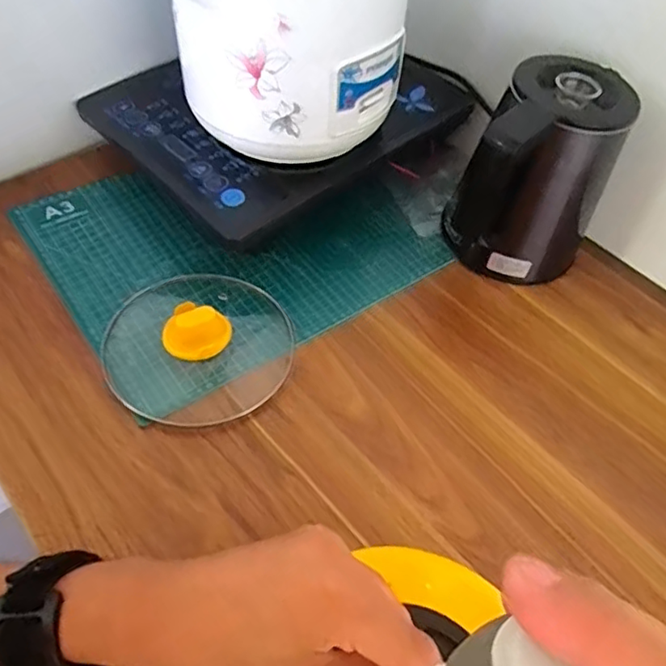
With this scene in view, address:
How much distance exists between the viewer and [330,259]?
60.2 cm

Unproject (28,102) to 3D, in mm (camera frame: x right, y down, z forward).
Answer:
(-303, -230, 591)

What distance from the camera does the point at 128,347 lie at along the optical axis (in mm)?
551

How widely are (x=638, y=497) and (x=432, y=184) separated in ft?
1.262

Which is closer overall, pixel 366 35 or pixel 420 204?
pixel 366 35

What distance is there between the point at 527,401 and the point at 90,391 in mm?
369

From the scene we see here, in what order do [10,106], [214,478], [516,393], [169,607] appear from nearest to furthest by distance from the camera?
[169,607], [214,478], [516,393], [10,106]

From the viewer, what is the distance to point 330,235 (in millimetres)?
624

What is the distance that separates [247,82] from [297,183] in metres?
0.105

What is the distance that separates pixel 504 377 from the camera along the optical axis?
53.4cm

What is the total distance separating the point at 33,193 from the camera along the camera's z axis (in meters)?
0.627

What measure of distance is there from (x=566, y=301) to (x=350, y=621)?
0.458 m

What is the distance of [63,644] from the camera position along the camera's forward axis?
0.825 feet

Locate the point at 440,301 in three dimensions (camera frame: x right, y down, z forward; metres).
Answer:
(0.106, -0.031, 0.583)

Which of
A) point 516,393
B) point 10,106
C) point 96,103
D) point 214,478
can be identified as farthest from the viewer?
point 96,103

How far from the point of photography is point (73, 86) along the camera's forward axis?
61.9 cm

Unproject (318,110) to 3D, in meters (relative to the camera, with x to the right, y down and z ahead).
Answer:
(-0.013, -0.191, 0.510)

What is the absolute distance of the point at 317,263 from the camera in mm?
598

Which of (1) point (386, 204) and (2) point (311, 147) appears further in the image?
(1) point (386, 204)

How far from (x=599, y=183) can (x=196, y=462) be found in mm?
440

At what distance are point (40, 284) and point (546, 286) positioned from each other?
0.492m

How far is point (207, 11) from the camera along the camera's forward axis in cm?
46.8

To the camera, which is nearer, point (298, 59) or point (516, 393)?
point (298, 59)
